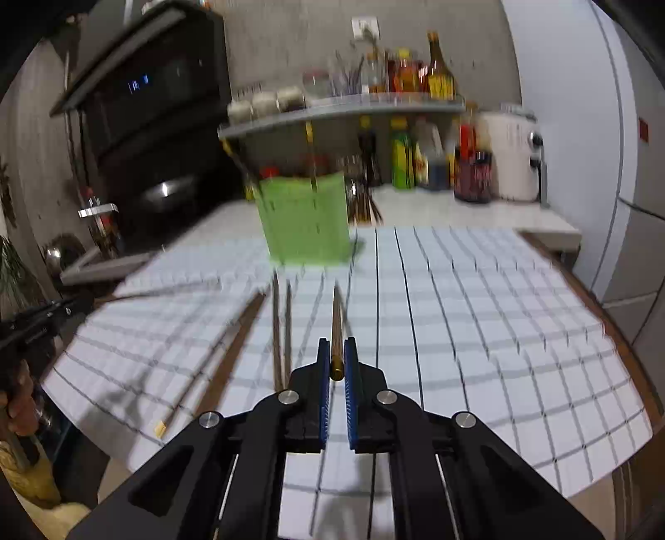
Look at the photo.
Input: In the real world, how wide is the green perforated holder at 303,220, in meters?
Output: 0.142 meters
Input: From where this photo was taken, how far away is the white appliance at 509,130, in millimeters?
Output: Maybe 503 millimeters.
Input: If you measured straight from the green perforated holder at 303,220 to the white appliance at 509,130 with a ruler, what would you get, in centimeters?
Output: Straight line: 65.0 centimeters.
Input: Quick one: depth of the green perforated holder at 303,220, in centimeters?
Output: I'd estimate 38.0 centimeters.
